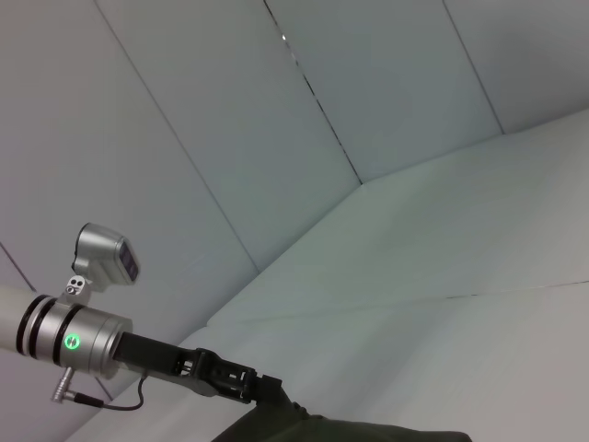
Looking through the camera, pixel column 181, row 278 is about 43.0in away.
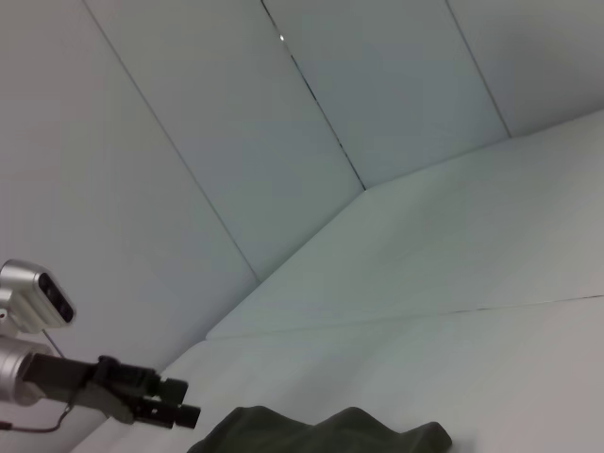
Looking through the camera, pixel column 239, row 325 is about 39.4in away.
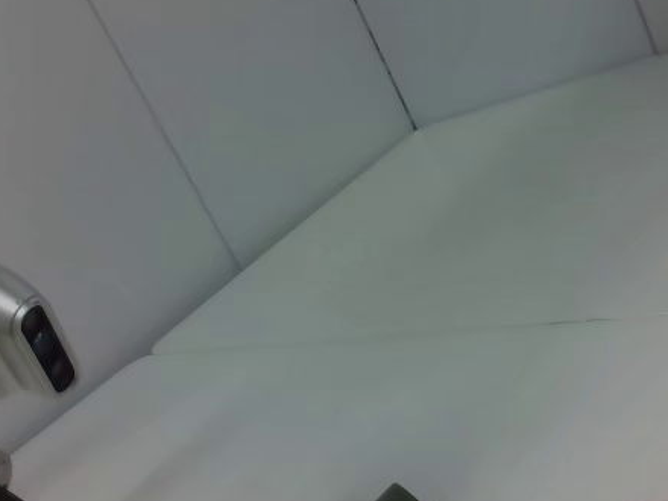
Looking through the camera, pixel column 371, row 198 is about 47.1in away.
